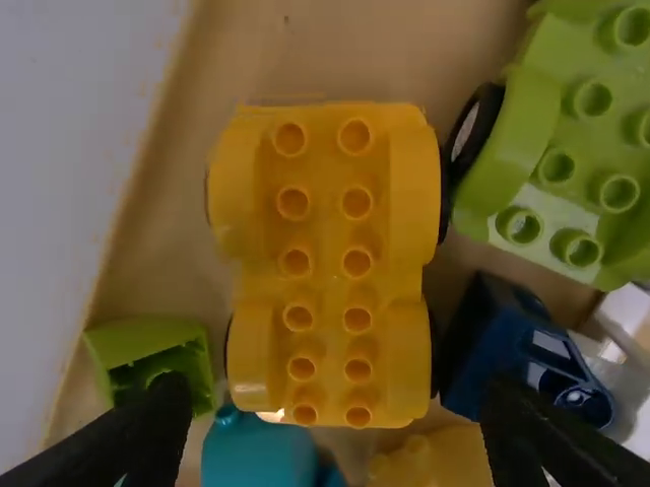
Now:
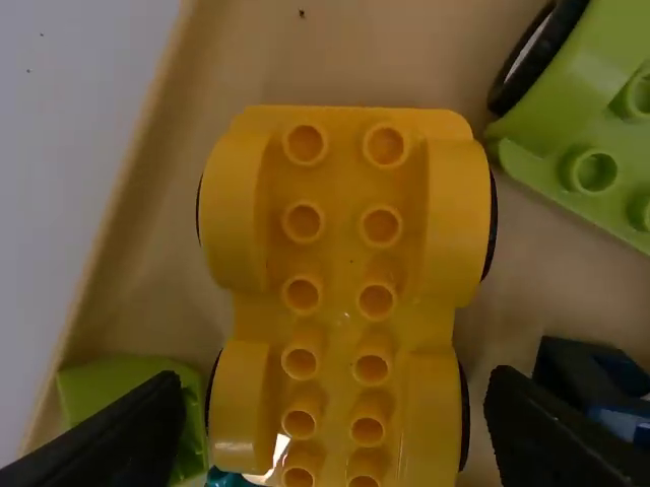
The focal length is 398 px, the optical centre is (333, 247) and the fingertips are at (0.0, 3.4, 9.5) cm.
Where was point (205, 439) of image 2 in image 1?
[214, 385]
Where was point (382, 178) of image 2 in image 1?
[355, 163]
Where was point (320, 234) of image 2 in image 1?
[308, 212]
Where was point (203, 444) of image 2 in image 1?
[212, 389]
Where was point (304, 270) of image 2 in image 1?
[296, 242]
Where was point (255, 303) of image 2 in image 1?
[259, 272]
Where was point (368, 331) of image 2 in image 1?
[352, 288]
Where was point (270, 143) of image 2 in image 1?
[261, 140]
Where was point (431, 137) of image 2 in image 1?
[392, 126]
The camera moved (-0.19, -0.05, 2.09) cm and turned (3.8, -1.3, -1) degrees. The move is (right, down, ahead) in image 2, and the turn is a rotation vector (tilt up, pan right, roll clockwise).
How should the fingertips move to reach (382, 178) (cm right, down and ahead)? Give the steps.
In image 1: (355, 163)
Lens distortion: small
Corrected for the turn = (355, 163) rotated by (-3.8, 1.3, 1) degrees = (365, 191)
Shift in x = 365 - 382 = -17 px
Pixels from centre = 365 - 333 = 32 px
Depth = (focal length × move right - pixels from centre × move ahead) / shift = (398 × (-0.19) - 32 × 2.09) / (-17) = (-75.62 - 66.88) / (-17) = -142.5 / (-17) = 8.4 cm
Right of the camera = (x - centre x) × depth / focal length = (382 - 333) × 8.4 / 398 = 1.0 cm
Down from the camera = (y - centre y) × depth / focal length = (178 - 247) × 8.4 / 398 = -1.5 cm
From the fingertips = (right, down, depth) - fingertips = (1.0, -1.5, 8.4) - (0.0, 3.4, 9.5) = (1.0, -4.9, -1.1) cm
Between the fingers? no
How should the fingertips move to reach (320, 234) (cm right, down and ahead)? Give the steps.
In image 1: (308, 212)
Lens distortion: small
Corrected for the turn = (308, 212) rotated by (-3.8, 1.3, 1) degrees = (318, 238)
Shift in y = 238 - 234 = 4 px, too small to triangulate
Depth ≈ 7.8 cm
Right of the camera = (x - centre x) × depth / focal length = (320 - 333) × 7.8 / 398 = -0.3 cm
Down from the camera = (y - centre y) × depth / focal length = (234 - 247) × 7.8 / 398 = -0.3 cm
From the fingertips = (right, down, depth) - fingertips = (-0.3, -0.3, 7.8) - (0.0, 3.4, 9.5) = (-0.3, -3.7, -1.7) cm
Between the fingers? no
